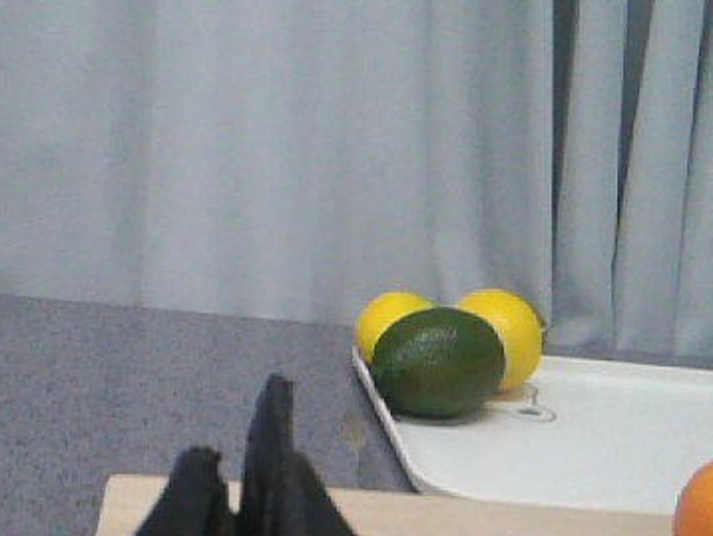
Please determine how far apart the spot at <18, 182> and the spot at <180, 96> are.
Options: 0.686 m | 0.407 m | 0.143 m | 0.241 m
0.143 m
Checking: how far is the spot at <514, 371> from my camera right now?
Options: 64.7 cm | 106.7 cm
64.7 cm
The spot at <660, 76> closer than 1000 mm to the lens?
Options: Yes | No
Yes
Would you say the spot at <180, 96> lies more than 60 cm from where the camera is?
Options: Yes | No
Yes
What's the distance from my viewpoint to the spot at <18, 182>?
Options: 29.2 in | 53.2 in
29.2 in
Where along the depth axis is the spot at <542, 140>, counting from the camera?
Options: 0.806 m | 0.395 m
0.806 m
